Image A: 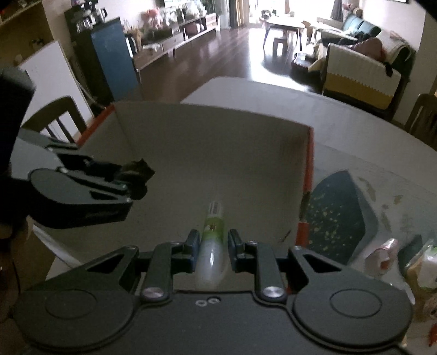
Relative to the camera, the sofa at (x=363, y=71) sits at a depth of forty-three inches.
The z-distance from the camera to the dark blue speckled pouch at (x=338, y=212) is ten inches.
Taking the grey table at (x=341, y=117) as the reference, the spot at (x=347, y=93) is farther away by thirty-nine inches.
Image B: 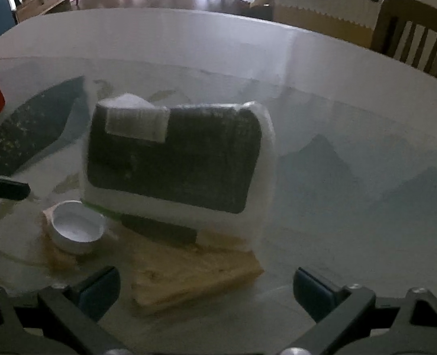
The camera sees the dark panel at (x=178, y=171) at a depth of six inches.
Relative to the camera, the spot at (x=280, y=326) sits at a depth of seven inches.
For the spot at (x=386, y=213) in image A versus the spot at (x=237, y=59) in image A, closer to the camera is the spot at (x=386, y=213) in image A.
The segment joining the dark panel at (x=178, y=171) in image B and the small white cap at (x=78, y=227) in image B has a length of three inches.
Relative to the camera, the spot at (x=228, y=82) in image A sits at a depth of eighteen inches.
